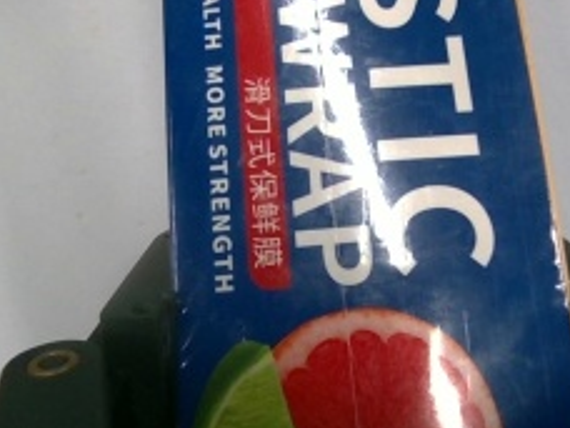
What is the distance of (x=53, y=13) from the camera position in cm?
18.5

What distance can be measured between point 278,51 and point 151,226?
0.349 feet

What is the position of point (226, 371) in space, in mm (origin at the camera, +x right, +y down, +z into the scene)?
(-6, 18, 60)

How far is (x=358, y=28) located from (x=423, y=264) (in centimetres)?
3.0

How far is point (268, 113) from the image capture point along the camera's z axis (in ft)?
0.216

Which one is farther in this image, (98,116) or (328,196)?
(98,116)

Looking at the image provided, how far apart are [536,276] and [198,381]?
4.0 centimetres

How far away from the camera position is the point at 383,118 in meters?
0.064

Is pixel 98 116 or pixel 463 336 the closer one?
pixel 463 336

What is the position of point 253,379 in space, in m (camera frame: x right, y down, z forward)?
(-0.003, 0.018, 0.060)

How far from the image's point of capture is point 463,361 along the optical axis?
0.058 meters

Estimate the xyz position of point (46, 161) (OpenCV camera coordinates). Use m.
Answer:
(-0.073, -0.016, 0.172)

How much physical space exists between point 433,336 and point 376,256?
0.43 inches

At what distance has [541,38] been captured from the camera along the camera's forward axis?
16.6 centimetres

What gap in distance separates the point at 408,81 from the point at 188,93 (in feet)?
0.087

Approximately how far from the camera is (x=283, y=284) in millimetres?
61

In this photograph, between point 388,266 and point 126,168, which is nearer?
point 388,266

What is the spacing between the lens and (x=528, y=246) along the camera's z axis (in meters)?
0.060

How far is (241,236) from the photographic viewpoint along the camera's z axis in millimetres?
63

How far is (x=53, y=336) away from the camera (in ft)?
0.521
